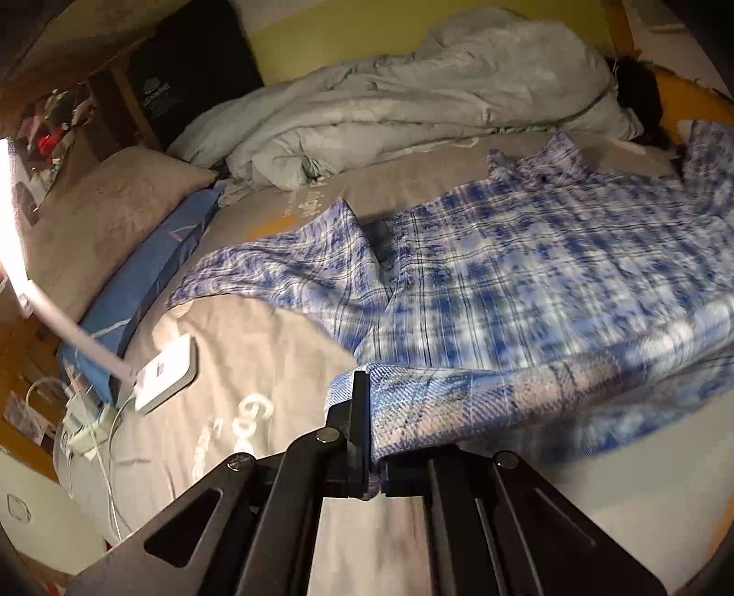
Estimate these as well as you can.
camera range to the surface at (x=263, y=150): 0.587 metres
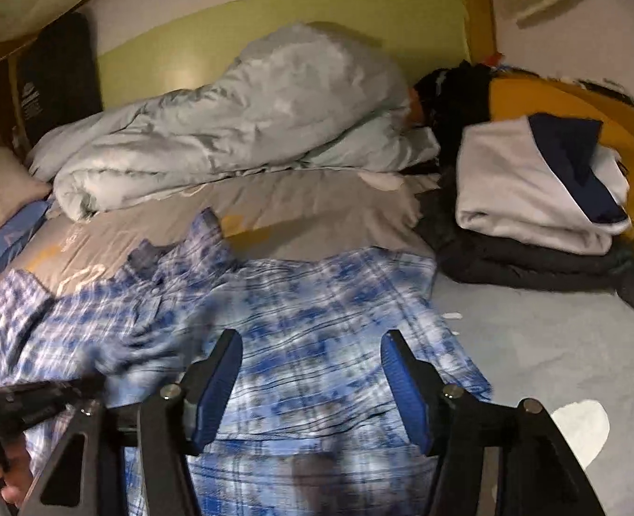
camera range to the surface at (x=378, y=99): 0.549 metres
